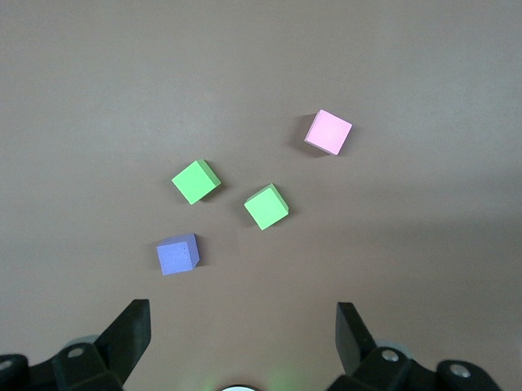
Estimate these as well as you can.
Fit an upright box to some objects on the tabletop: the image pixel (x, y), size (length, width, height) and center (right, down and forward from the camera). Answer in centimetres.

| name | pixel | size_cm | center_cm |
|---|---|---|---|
| blue cube | [176, 254] | [7.0, 6.7, 5.8] | [-16.2, 11.4, 63.8] |

